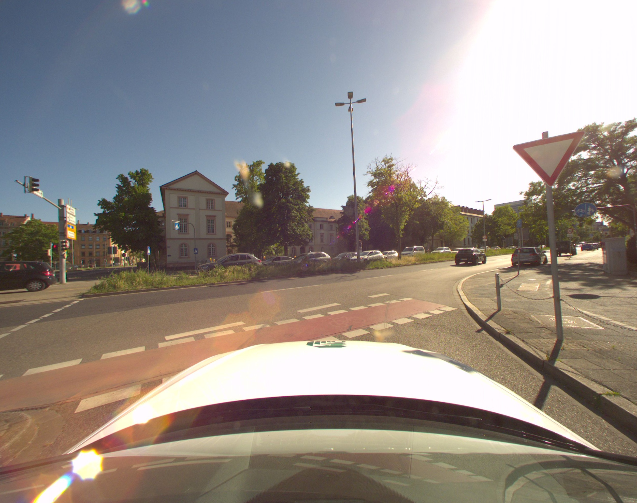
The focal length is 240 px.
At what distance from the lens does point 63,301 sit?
862 centimetres

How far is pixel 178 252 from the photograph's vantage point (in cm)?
3744

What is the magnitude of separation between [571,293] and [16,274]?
2298cm

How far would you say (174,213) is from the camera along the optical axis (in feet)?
123

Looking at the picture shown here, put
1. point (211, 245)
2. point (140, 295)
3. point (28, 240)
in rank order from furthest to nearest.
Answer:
point (28, 240)
point (211, 245)
point (140, 295)

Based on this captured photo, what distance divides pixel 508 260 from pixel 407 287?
23548mm

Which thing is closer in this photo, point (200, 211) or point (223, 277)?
point (223, 277)

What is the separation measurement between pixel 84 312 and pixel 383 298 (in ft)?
28.8

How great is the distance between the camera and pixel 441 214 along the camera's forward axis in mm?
58125

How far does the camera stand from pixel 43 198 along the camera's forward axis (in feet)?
49.6

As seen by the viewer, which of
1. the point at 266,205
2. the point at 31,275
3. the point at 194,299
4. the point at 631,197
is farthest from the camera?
the point at 266,205

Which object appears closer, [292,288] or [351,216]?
[292,288]

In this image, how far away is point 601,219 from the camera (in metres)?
20.0

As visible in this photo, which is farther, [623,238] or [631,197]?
[631,197]

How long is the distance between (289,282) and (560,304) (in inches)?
389

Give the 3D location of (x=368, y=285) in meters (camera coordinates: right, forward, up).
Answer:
(2.12, 11.03, -1.60)

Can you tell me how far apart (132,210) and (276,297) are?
39545 mm

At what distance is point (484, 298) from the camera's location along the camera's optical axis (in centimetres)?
741

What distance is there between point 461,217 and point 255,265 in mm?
71031

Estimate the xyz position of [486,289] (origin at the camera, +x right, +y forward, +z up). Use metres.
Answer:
(6.08, 8.84, -1.46)

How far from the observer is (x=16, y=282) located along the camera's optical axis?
464 inches

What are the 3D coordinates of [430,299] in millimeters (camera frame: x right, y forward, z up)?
(3444, 7649, -1551)

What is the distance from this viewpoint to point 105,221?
31.2m
